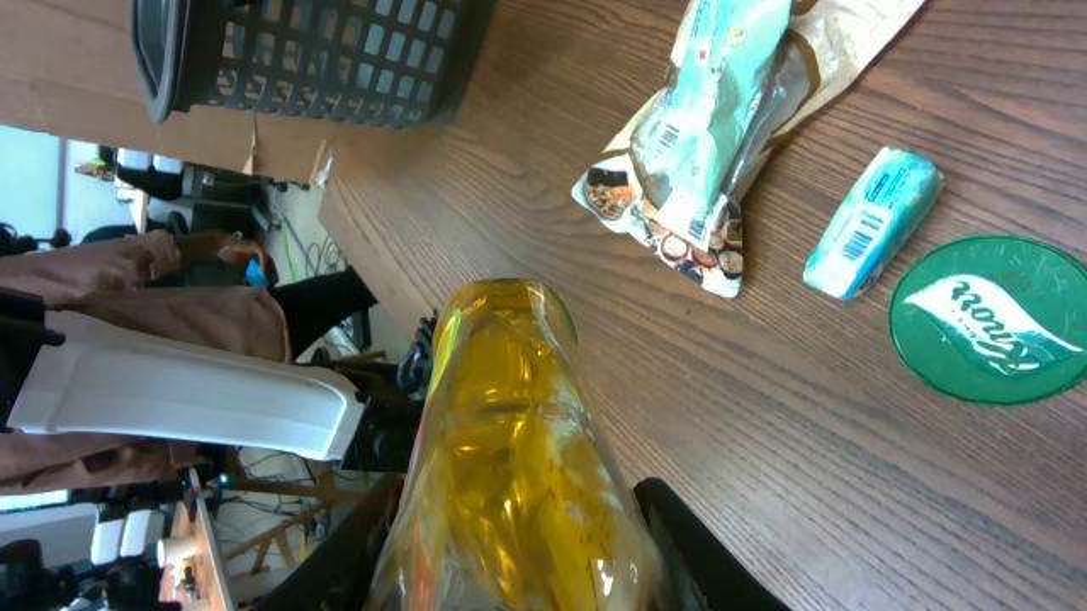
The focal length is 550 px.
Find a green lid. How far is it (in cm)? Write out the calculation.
Location: (987, 314)
Edge pixels: (987, 236), (987, 403)
Size in pixels = 403 - 236 = 167 px
Real size ≈ 6.3 cm
Depth = focal length · real size / size in pixels = 550 · 6.3 / 167 = 20.7 cm
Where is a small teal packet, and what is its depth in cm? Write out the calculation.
Location: (889, 202)
Edge pixels: (827, 294), (919, 156)
Size in pixels = √((919 - 827)² + (294 - 156)²) = 166 px
Real size ≈ 7.5 cm
Depth = focal length · real size / size in pixels = 550 · 7.5 / 166 = 24.8 cm
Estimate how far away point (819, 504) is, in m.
0.33
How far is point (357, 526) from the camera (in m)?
0.08
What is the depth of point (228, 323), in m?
1.19
